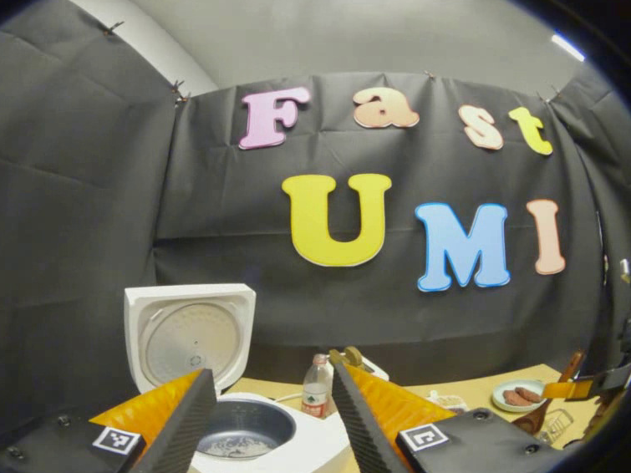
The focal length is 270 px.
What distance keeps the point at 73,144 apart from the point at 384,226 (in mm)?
1026

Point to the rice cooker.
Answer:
[268, 459]

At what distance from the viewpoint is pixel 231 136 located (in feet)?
3.284

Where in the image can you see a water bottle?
[316,386]

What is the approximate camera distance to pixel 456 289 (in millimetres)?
745

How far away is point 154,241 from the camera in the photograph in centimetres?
93.7

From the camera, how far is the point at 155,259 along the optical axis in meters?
0.917

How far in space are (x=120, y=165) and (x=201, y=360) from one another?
81.4 cm

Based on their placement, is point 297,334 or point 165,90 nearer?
point 297,334

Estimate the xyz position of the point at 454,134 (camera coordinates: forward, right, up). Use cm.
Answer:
(84.1, 53.5, 43.4)

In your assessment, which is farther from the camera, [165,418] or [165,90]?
[165,90]

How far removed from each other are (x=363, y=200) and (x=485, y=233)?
1.451ft

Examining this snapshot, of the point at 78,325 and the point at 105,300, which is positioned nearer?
the point at 78,325

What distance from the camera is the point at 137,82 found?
0.788 m

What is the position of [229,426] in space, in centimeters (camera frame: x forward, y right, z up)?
(43.2, -17.5, -48.6)

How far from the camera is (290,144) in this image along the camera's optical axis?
94.1cm

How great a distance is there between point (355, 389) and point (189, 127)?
132.6 centimetres

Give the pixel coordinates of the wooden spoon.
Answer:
[542,408]

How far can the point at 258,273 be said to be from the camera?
845 millimetres

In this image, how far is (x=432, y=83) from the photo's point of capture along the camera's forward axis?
904mm
